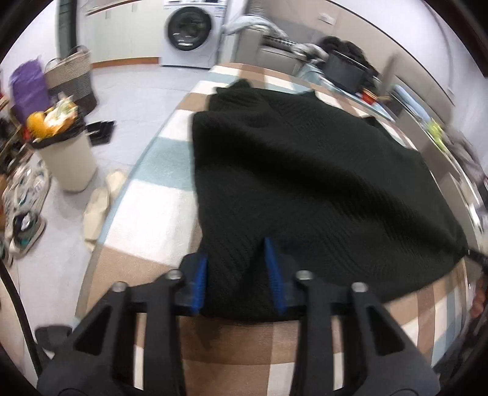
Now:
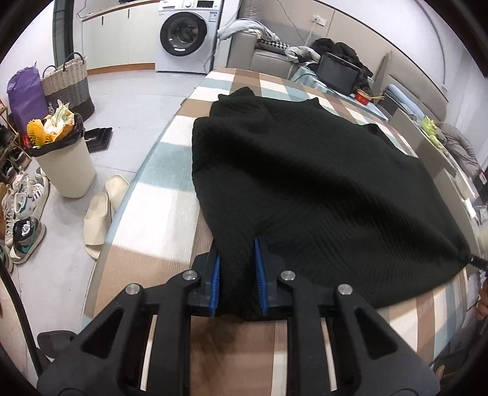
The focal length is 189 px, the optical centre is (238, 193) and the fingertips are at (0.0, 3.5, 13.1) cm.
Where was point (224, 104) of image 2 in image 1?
[223, 97]
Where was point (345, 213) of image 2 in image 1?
[349, 210]
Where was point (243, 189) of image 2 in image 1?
[244, 188]
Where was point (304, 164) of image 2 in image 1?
[305, 159]
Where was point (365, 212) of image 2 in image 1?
[370, 208]
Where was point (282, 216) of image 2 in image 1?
[284, 214]
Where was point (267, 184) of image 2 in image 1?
[270, 183]
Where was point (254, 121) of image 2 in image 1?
[257, 115]
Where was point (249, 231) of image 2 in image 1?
[251, 230]
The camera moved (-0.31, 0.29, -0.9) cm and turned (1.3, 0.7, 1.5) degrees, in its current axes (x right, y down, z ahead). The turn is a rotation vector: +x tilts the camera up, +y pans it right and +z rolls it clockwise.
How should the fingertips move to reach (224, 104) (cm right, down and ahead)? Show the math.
Same point in image 1: (223, 97)
Lens distortion: small
Without the rotation = (223, 97) rotated by (-1.3, -0.7, -1.5) degrees = (218, 103)
Shift in x = 218 − 224 = -6 px, too small to triangulate
Depth by eye ≈ 23.6 cm
Right of the camera ≈ -1.8 cm
Down from the camera ≈ -12.1 cm
From the fingertips = (right, down, depth) − fingertips = (-1.8, -12.1, 23.6) − (0.0, 3.5, 13.1) = (-1.8, -15.6, 10.5) cm
Between the fingers? no
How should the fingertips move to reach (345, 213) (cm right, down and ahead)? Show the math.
Same point in image 1: (349, 210)
Lens distortion: too large to triangulate
Depth by eye ≈ 16.1 cm
Right of the camera ≈ 10.4 cm
Down from the camera ≈ 1.9 cm
From the fingertips = (right, down, depth) − fingertips = (10.4, 1.9, 16.1) − (0.0, 3.5, 13.1) = (10.4, -1.6, 3.0) cm
Between the fingers? no
